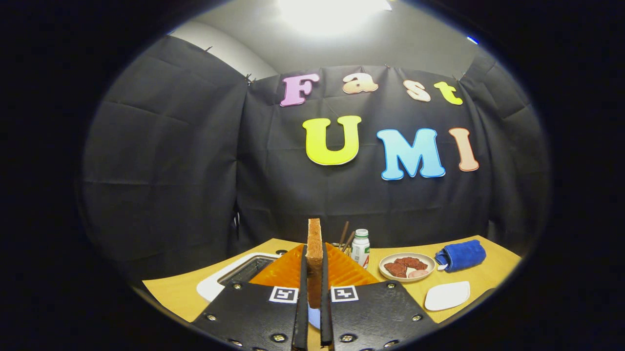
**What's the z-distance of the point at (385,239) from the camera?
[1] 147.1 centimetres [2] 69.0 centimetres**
2

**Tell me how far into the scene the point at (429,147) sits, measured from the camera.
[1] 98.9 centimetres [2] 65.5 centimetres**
2

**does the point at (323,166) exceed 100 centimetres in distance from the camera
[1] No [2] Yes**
1

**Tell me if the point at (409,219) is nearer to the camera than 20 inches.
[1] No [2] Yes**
1

